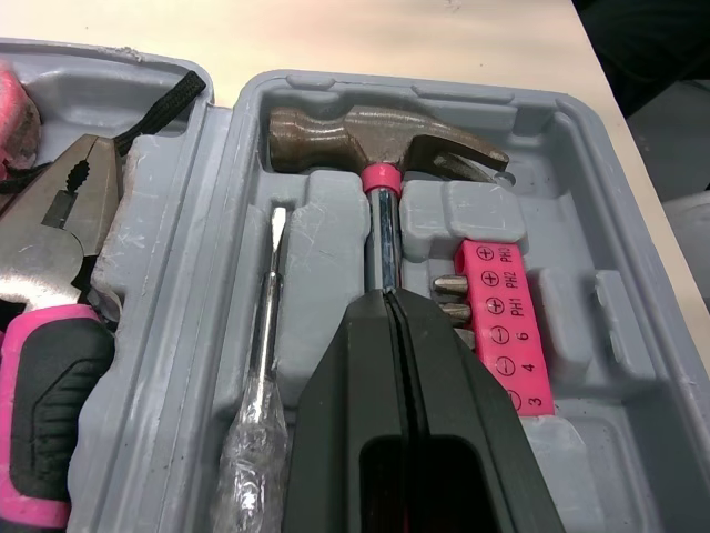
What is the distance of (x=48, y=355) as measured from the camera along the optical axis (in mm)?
89

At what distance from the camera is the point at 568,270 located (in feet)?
0.370

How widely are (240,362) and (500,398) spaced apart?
0.054 metres

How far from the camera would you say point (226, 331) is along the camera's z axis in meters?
0.096

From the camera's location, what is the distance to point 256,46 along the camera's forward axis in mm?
164

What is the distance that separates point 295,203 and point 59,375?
0.065m

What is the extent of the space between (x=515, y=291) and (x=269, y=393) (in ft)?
0.199

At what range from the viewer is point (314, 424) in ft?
0.204

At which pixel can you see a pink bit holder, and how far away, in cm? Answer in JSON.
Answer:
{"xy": [501, 323], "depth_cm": 9.8}

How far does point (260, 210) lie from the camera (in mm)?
112

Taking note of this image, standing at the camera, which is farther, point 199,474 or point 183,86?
point 183,86

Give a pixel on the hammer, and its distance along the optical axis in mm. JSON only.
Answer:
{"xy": [366, 139], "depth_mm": 126}

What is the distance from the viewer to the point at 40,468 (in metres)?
0.080

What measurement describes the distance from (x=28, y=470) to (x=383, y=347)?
0.069 meters

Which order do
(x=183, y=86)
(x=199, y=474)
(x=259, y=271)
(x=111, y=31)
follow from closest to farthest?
(x=199, y=474), (x=259, y=271), (x=183, y=86), (x=111, y=31)

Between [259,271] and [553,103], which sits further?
[553,103]

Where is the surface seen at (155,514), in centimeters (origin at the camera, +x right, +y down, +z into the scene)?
(-3.5, 4.4, 7.7)

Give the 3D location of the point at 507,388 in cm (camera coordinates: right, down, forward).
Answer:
(3.2, 2.5, 9.1)

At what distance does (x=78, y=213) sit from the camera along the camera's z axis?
106 millimetres

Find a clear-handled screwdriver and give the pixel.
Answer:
(262, 365)
